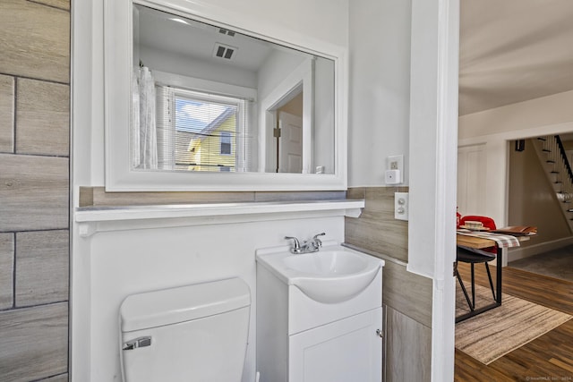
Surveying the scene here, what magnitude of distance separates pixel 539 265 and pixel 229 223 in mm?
4964

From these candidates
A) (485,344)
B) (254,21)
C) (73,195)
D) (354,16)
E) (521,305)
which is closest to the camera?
(73,195)

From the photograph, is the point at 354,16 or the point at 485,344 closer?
the point at 354,16

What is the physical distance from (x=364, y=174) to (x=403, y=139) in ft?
0.96

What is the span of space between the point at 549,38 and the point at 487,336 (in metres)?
2.52

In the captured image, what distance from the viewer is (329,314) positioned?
1005 mm

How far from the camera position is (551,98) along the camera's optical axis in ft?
11.1

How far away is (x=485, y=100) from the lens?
361cm

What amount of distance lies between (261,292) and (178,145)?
2.57ft

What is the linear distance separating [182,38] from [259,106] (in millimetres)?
436

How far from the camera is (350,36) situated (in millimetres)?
1464

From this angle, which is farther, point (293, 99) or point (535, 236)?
point (535, 236)

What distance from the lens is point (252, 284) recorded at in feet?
4.15

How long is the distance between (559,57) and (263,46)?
3.02 m

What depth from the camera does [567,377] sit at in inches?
60.8

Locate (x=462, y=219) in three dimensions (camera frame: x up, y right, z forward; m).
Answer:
(-0.36, 2.21, 3.15)

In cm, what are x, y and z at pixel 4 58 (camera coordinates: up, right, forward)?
(40, -85, 76)

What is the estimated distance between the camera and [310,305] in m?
0.96

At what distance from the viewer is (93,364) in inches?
37.8

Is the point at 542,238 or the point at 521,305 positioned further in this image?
the point at 542,238

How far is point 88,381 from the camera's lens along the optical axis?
3.02 feet

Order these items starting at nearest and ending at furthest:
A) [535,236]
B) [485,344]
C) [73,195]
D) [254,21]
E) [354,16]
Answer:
1. [73,195]
2. [254,21]
3. [354,16]
4. [485,344]
5. [535,236]

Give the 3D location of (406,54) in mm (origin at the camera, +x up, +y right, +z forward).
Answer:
(616, 542, 1131)
